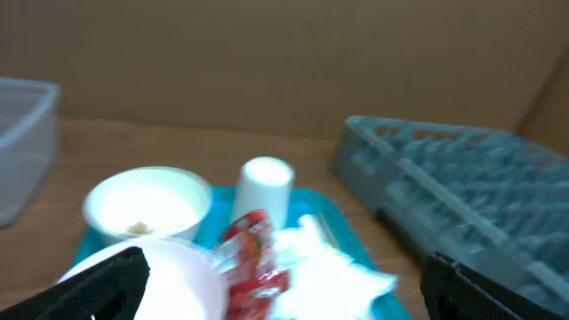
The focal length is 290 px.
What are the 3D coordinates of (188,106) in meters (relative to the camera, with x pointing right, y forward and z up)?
(-0.194, 0.575, 0.109)

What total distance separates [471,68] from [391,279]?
0.662 meters

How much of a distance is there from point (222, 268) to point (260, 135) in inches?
15.22

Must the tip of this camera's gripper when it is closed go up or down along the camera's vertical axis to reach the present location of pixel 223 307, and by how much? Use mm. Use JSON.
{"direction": "down", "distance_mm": 75}

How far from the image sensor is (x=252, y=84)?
1.936ft

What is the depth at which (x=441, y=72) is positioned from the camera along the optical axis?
70.8 centimetres

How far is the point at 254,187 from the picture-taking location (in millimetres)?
316

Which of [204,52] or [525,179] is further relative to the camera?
[525,179]

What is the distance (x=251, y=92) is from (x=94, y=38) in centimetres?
28.2

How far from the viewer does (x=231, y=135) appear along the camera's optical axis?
60.5 centimetres

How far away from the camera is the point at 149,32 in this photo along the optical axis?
0.494 meters

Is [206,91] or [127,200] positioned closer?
[127,200]

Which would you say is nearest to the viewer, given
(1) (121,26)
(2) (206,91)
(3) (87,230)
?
(3) (87,230)

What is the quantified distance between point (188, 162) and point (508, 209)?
545 millimetres

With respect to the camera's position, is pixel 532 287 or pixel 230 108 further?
pixel 230 108

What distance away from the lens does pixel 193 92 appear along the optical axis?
564mm

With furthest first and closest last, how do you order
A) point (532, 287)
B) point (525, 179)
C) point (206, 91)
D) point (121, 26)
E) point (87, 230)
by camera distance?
point (525, 179) > point (206, 91) > point (121, 26) > point (87, 230) > point (532, 287)

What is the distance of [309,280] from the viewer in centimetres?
28.1

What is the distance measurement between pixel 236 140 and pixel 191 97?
0.121m

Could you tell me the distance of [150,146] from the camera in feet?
1.638

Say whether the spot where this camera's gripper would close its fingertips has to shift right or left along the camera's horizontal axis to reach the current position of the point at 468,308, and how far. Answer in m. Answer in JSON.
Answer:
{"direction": "right", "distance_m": 0.047}

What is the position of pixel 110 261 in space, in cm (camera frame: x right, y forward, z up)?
(-4.8, 7.8, -2.8)

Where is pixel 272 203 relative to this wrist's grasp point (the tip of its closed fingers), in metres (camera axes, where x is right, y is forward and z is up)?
(-0.013, 0.229, -0.013)

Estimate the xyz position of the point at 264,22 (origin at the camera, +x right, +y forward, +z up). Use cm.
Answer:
(-3.9, 53.6, 25.8)

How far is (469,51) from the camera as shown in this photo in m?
0.699

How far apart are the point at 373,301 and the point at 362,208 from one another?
184 mm

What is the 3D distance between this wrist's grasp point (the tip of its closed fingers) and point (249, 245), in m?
0.200
